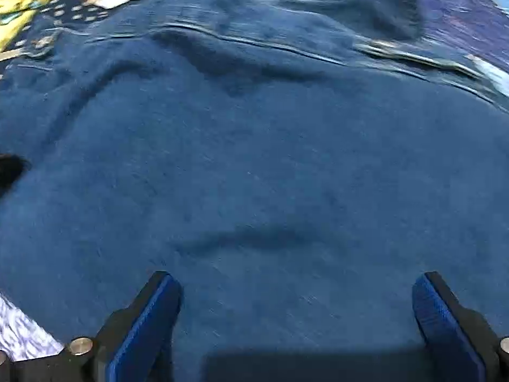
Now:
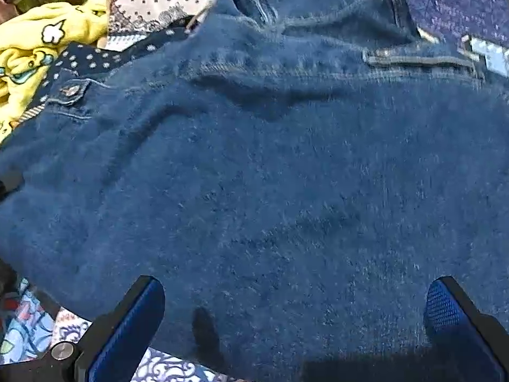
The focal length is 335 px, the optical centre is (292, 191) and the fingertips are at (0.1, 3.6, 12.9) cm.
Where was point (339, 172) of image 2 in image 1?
[312, 169]
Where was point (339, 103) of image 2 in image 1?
[322, 89]
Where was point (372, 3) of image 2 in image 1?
out of view
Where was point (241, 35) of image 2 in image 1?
out of view
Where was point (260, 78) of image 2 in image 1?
[233, 45]
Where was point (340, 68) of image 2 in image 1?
[329, 50]
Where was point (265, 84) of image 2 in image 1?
[237, 53]
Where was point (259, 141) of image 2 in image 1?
[218, 119]
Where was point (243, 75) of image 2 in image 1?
[212, 37]
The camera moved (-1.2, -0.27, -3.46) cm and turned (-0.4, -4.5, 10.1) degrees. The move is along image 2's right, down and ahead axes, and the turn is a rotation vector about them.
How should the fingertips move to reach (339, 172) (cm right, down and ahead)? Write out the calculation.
In image 1: (312, 169)
Lens distortion: small
Without the rotation = (312, 169) rotated by (0.4, 4.5, -10.1) degrees = (334, 161)
Disparity in y = 161 - 172 = -11 px
Pixels from centre = 161 - 191 = -30 px
Depth = (focal length · move down - pixels from centre · move ahead) / disparity = (335 · (-0.27) - (-30) · (-3.46)) / (-11) = (-90.45 - 103.8) / (-11) = -194.25 / (-11) = 17.7 cm
Right of the camera = (x - centre x) · depth / focal length = (339 - 292) · 17.7 / 335 = 2.5 cm
Down from the camera = (y - centre y) · depth / focal length = (172 - 191) · 17.7 / 335 = -1.0 cm
From the fingertips = (right, down, depth) - fingertips = (2.5, -1.0, 17.7) - (0.1, 3.6, 12.9) = (2.4, -4.6, 4.8) cm
Is that point where the fingertips would close? no
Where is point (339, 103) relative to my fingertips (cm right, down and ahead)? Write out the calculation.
In image 1: (322, 89)
Lens distortion: small
Without the rotation = (322, 89) rotated by (0.4, 4.5, -10.1) degrees = (330, 80)
Disparity in y = 80 - 103 = -23 px
Pixels from centre = 80 - 191 = -111 px
Depth = (focal length · move down - pixels from centre · move ahead) / disparity = (335 · (-0.27) - (-111) · (-3.46)) / (-23) = (-90.45 - 384.06) / (-23) = -474.51 / (-23) = 20.6 cm
Right of the camera ≈ 3.0 cm
Down from the camera ≈ -5.6 cm
From the fingertips = (right, down, depth) - fingertips = (3.0, -5.6, 20.6) - (0.1, 3.6, 12.9) = (2.9, -9.2, 7.7) cm
Is that point where the fingertips would close? no
